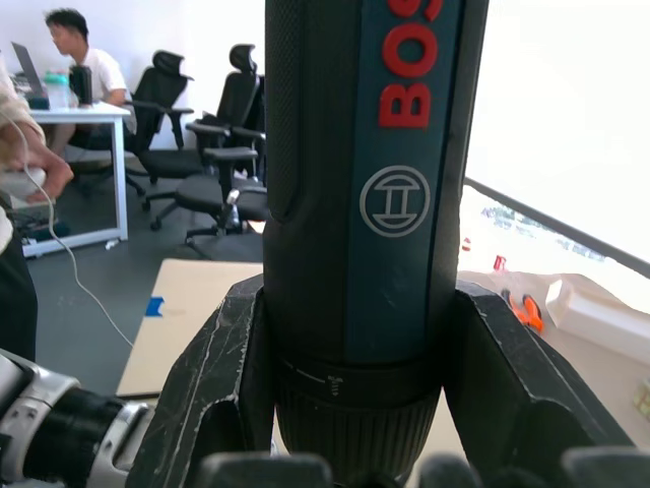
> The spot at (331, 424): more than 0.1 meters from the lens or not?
no
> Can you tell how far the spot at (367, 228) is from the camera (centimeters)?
Roughly 6 centimeters from the viewpoint.
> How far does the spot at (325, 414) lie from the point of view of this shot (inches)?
Somewhere near 3 inches.
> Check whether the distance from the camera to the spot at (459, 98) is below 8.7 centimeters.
yes
